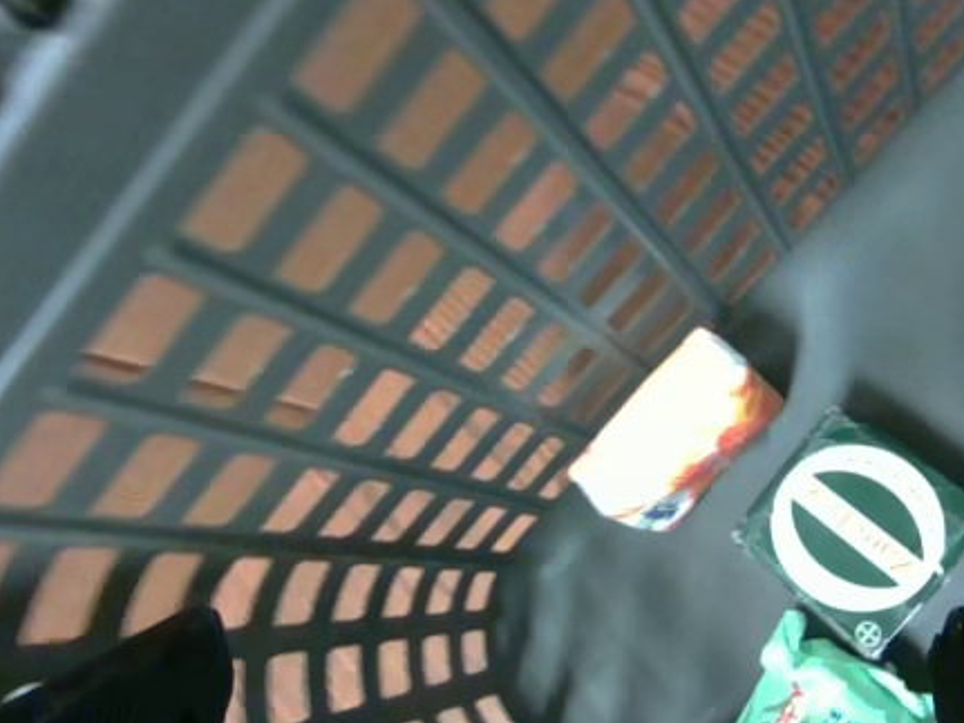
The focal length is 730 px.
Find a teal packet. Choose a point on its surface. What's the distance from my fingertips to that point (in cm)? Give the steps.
Where the fingertips would meet: at (566, 652), depth ≈ 9.5 cm
Teal packet: at (859, 527), depth ≈ 24.8 cm
Ahead = object depth - fingertip depth = 24.8 - 9.5 = 15.3 cm
Right of the fingertips ≈ 9.9 cm
Down from the fingertips ≈ 1.1 cm
Straight-line distance = √(ahead² + right² + down²) = √(15.3² + 9.9² + 1.1²) = 18.3 cm
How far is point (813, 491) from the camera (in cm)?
25.6
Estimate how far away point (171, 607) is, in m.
0.198
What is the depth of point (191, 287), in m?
0.147
